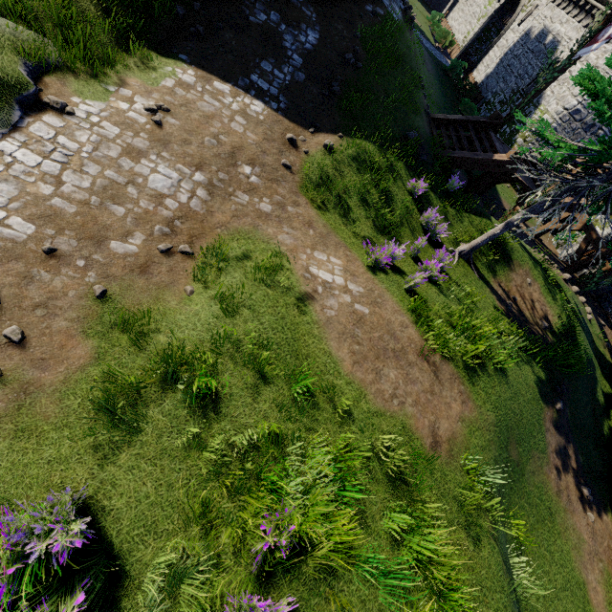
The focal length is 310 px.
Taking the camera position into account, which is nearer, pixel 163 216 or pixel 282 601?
pixel 282 601

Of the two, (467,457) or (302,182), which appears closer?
(467,457)

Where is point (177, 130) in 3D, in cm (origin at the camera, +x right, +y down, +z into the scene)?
(-285, -388, 677)

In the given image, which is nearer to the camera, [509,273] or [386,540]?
[386,540]

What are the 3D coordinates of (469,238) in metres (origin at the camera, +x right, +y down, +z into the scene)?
(5.50, -2.27, 10.32)

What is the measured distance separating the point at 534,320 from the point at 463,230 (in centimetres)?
400

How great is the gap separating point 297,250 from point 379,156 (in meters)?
4.93

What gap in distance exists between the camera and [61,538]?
277cm

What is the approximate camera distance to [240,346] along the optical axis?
484cm

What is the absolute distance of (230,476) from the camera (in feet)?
12.6

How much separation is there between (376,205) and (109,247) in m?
6.83

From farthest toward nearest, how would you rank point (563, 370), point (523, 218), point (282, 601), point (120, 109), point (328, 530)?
point (563, 370), point (523, 218), point (120, 109), point (328, 530), point (282, 601)

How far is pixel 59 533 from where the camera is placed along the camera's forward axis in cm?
294

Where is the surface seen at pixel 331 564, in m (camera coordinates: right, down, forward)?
(0.30, 3.08, 3.64)

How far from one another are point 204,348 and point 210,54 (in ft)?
27.2

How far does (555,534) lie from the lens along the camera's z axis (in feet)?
24.3

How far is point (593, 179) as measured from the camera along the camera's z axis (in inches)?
298

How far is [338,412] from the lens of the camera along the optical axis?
16.4 feet

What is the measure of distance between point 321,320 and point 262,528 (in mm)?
3284

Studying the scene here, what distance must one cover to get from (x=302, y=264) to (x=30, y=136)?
524cm

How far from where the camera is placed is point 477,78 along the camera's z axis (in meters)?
27.4

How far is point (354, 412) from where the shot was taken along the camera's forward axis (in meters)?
5.06

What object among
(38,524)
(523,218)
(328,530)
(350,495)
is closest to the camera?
(38,524)
